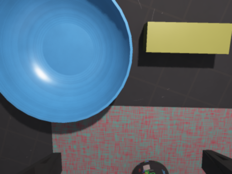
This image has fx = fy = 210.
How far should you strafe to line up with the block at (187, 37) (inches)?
3.4in right, approximately.
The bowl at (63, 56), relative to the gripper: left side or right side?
Left for the bowl at (63, 56).
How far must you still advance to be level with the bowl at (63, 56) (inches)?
Around 8.5in to go.
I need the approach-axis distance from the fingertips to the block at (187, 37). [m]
0.169m in the pointing direction.
